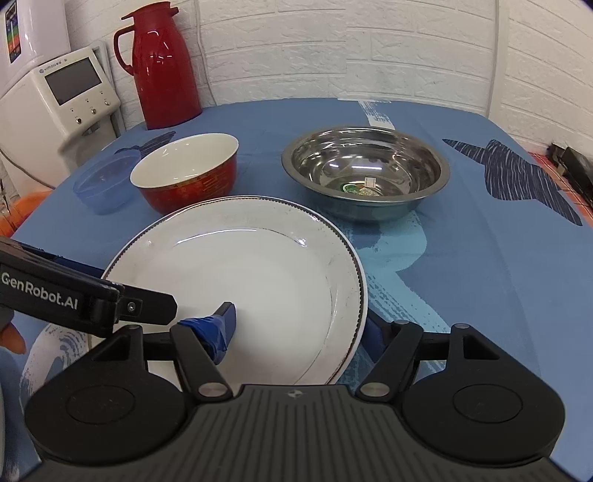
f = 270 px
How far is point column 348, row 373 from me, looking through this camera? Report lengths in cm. I'd say 13.4 centimeters.
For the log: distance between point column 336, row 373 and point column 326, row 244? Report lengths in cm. It's about 9.6 centimeters.
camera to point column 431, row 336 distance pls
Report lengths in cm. Its depth is about 8.4 centimeters.
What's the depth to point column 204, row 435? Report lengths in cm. About 4.1 centimeters from the camera.
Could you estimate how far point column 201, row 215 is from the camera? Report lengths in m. Close to 0.214 meters.
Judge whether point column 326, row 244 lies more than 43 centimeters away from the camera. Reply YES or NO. NO.
